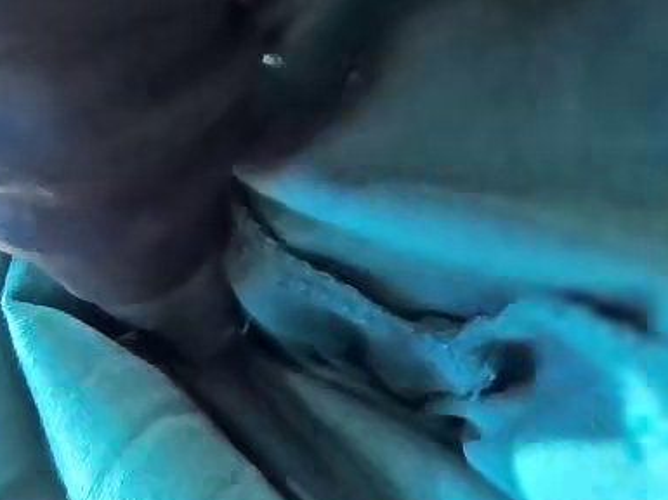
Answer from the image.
**Question:** For this image, determine the depth of the spot at pixel (497, 14). (Unit: centimetres) Round it. Digits only.
**Answer:** 6

**Question:** how far between the spot at pixel (497, 14) and the spot at pixel (387, 424)
(Unit: centimetres) Round it. Digits only.
**Answer:** 6

**Question:** Along the viewing direction, how far away is the spot at pixel (189, 153) (centimetres)? Round it. Digits only.
**Answer:** 7

**Question:** What's the camera's distance to the spot at pixel (502, 455) (centimetres)? Round it. Digits only.
**Answer:** 7

**Question:** How far away from the viewer does the spot at pixel (89, 278) sit (centimetres)? Round it. Digits only.
**Answer:** 7

**Question:** Work out how far the spot at pixel (387, 424) is from the camera's viewpoint. (Unit: centimetres) Round it. Digits only.
**Answer:** 8

**Question:** Depth of the spot at pixel (422, 481) from the viewer (centimetres)? Round it. Digits only.
**Answer:** 7

**Question:** How much distance lies between the spot at pixel (259, 11) and the spot at pixel (89, 278), point to point (centimetres)? Round it. Digits only.
**Answer:** 4

